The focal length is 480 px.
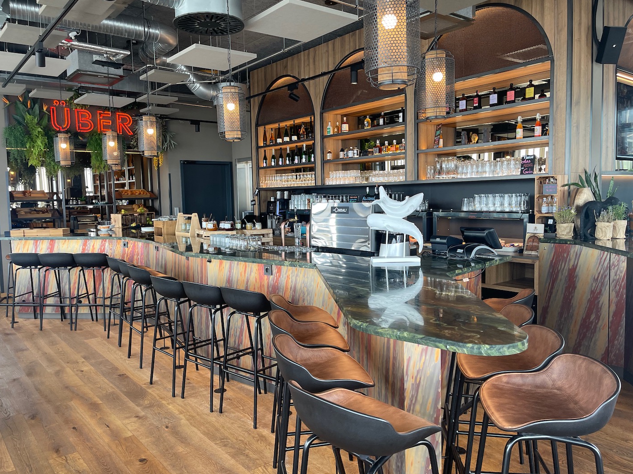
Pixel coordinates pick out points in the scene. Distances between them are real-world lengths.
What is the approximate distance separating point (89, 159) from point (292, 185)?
4402 mm

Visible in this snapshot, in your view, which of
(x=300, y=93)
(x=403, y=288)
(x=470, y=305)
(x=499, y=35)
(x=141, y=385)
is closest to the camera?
(x=470, y=305)

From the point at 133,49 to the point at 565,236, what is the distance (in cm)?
635

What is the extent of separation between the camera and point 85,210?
9420mm

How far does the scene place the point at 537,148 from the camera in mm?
5179

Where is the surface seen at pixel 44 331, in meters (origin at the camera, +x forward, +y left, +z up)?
(5.64, 3.21, -1.11)

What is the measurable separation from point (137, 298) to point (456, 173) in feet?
13.5

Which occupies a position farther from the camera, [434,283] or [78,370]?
[78,370]

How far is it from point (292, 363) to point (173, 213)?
911 cm

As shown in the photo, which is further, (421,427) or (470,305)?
(470,305)

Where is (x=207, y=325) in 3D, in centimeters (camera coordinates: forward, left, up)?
(434, 98, -80)

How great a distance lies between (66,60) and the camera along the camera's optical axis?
5925mm

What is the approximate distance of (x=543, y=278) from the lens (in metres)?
4.30

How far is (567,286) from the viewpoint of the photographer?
4.09 metres

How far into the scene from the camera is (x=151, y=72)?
6.19 meters

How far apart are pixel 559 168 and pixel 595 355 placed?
1.78 m

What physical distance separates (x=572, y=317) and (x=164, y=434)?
10.9ft

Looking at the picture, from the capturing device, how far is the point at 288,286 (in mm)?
3577

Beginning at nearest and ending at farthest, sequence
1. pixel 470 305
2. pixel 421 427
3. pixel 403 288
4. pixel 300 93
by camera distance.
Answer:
pixel 421 427 < pixel 470 305 < pixel 403 288 < pixel 300 93

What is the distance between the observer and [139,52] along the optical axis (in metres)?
6.53

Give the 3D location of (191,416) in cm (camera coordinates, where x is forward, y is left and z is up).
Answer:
(334, 87, -125)

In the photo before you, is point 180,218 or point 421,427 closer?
point 421,427

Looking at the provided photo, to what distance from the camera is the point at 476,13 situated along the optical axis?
5292mm
